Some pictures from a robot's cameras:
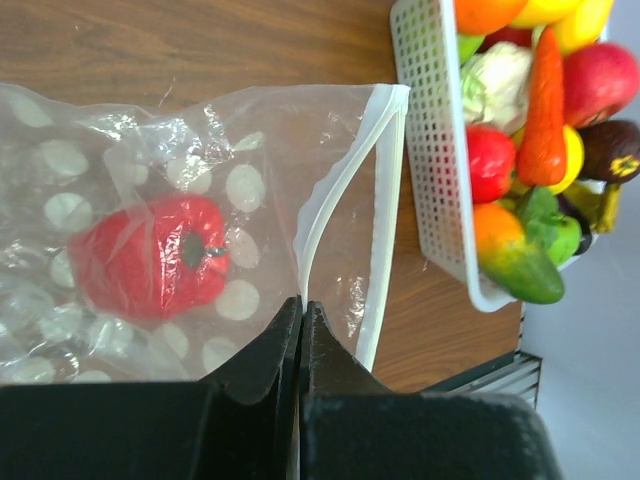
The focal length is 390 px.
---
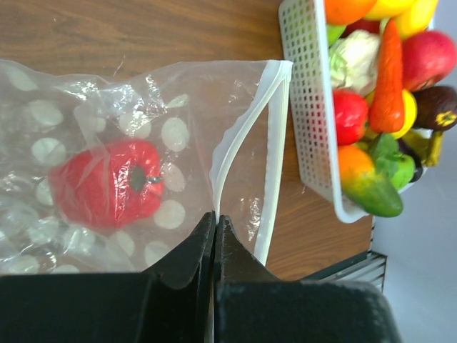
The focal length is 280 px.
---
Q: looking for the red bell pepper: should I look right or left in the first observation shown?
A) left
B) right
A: A) left
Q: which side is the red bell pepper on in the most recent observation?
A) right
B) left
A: B) left
